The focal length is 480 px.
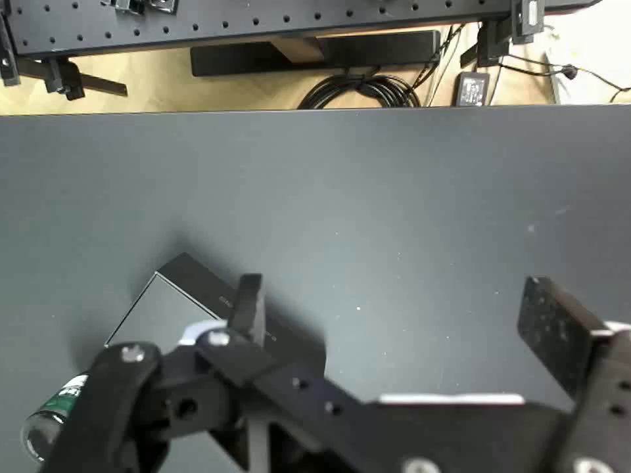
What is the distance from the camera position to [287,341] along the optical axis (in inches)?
20.46

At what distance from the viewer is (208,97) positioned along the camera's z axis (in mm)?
1292

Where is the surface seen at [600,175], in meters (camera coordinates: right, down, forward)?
(0.280, -0.060, 0.480)

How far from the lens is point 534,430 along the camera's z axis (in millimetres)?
89

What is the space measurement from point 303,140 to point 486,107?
182 mm

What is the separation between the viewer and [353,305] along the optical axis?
20.91 inches

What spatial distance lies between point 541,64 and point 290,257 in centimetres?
95.4

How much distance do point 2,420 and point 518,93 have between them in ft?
3.985

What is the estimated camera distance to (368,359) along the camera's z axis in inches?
21.38

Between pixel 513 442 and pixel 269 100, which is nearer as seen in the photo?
pixel 513 442

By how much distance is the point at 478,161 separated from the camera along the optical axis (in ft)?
1.597

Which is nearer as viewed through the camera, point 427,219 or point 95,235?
point 427,219

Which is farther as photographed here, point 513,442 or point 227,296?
point 227,296

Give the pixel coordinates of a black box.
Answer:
[162,315]

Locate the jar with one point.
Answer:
(49,421)

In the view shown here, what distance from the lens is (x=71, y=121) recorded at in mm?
515

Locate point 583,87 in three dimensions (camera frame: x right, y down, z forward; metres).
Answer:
(0.635, -0.353, 1.159)

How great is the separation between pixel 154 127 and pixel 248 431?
0.466m

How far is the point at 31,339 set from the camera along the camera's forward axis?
576 millimetres
